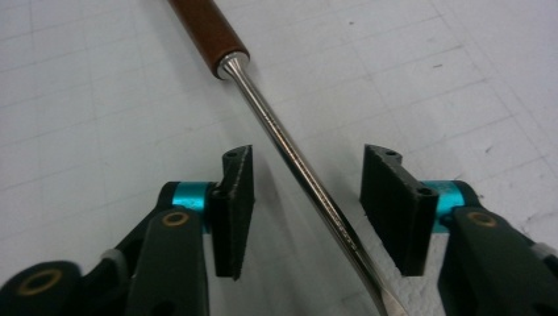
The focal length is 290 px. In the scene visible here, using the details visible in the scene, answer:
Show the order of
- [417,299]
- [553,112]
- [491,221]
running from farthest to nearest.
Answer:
[553,112], [417,299], [491,221]

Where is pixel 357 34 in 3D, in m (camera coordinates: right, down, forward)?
(0.037, -0.058, 0.135)

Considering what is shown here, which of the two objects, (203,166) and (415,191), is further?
(203,166)

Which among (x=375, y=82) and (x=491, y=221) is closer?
(x=491, y=221)

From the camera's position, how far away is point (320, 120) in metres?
0.12

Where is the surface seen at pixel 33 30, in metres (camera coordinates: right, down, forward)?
(-0.120, -0.062, 0.139)

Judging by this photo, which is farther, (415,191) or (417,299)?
(417,299)

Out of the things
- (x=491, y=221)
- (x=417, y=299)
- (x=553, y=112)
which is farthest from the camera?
(x=553, y=112)

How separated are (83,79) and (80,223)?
66mm

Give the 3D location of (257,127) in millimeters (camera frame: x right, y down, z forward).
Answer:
(-9, -13, 119)

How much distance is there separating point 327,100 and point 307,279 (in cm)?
7.2

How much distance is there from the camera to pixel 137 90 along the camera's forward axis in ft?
0.41

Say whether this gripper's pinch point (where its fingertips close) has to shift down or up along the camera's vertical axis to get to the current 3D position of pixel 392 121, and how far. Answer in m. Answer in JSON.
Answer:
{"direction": "up", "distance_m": 0.021}

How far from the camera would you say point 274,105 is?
0.12 meters

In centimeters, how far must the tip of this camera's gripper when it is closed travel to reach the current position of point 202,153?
4.1

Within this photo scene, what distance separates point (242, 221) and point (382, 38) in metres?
0.11

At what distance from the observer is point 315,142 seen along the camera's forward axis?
11.6cm

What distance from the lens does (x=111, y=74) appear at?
0.13 meters

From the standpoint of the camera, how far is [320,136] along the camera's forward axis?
0.383 feet

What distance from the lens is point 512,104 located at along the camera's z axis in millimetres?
121

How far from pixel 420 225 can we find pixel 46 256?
0.12 meters

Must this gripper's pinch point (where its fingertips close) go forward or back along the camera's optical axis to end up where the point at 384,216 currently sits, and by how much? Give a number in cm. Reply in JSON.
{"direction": "back", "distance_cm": 3.3}

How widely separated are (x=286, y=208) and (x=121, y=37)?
0.11 meters

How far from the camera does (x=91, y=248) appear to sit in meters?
0.10

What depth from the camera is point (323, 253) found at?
0.10m

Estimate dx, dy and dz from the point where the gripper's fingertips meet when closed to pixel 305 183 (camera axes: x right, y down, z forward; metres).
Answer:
(0.001, 0.003, -0.004)
